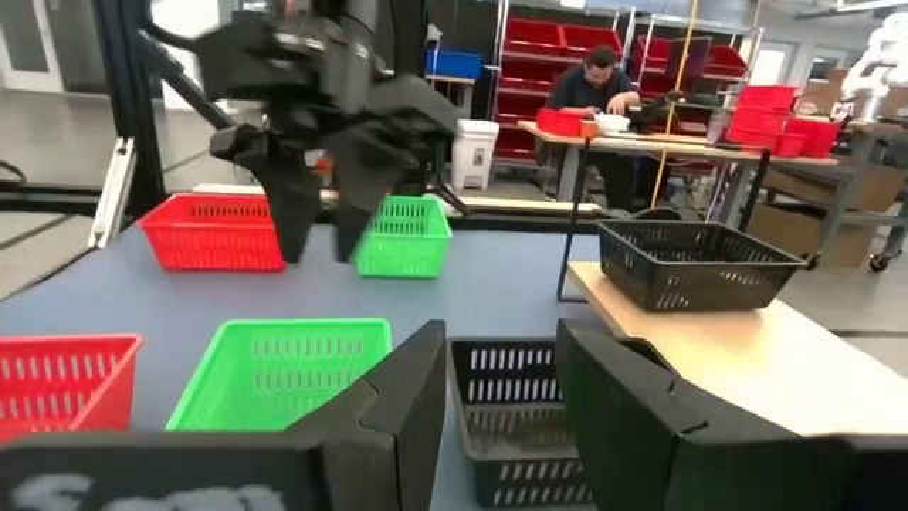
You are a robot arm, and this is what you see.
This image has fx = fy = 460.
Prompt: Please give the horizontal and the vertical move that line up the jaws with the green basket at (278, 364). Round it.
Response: 13 cm to the left and 12 cm down

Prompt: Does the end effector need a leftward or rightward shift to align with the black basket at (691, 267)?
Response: right

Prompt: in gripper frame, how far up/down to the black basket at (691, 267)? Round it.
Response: 8 cm down

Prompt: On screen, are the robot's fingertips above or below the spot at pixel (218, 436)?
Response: above

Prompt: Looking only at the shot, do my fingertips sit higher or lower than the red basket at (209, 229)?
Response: lower

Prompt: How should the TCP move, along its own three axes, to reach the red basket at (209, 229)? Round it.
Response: 26 cm to the left, 8 cm down and 34 cm forward

